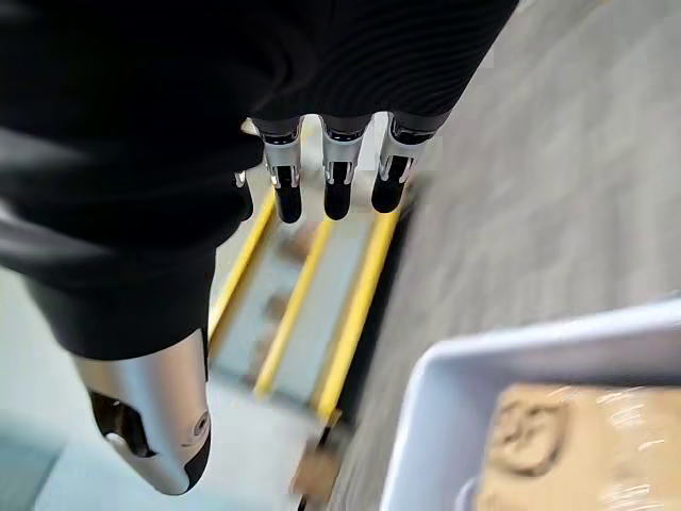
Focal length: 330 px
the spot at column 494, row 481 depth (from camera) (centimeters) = 30.2
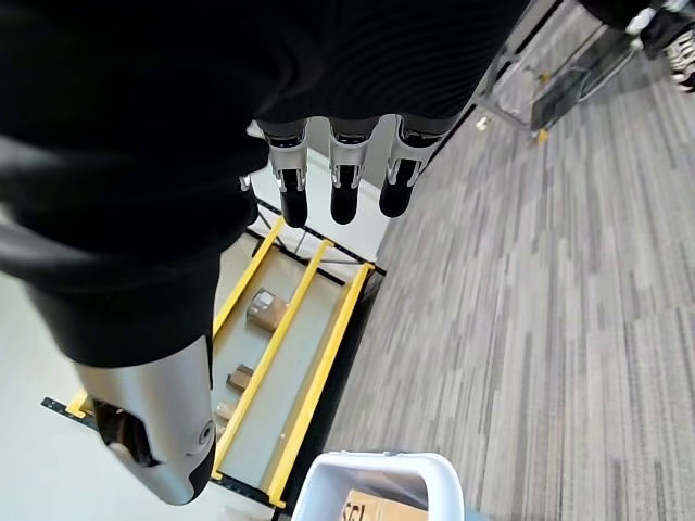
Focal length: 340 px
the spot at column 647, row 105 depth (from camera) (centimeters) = 88.2
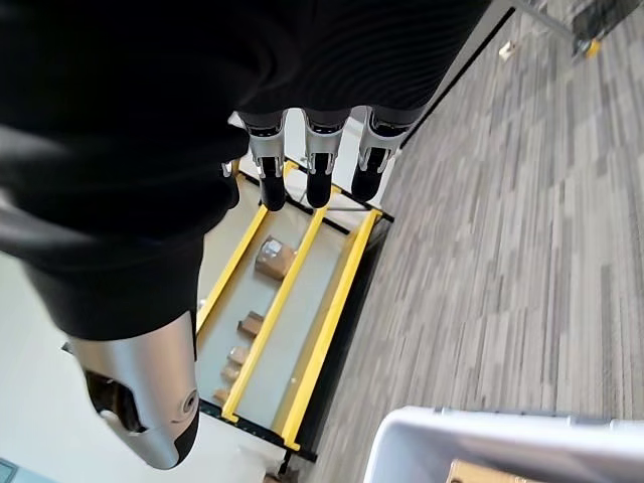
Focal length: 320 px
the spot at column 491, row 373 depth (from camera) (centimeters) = 83.2
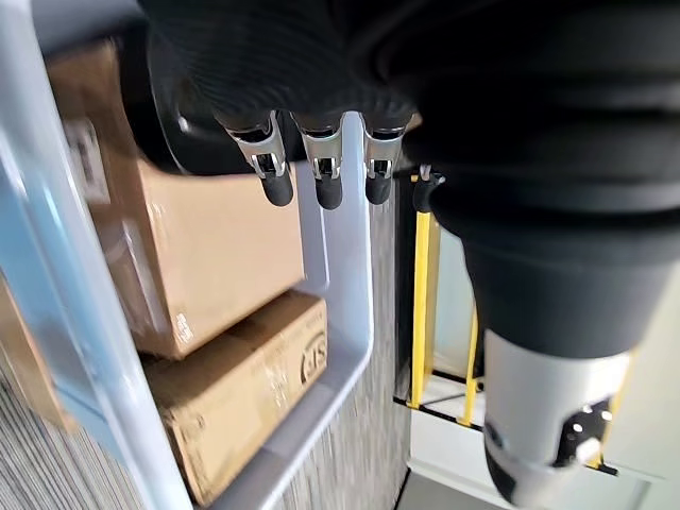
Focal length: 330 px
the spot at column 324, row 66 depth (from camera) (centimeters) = 7.0
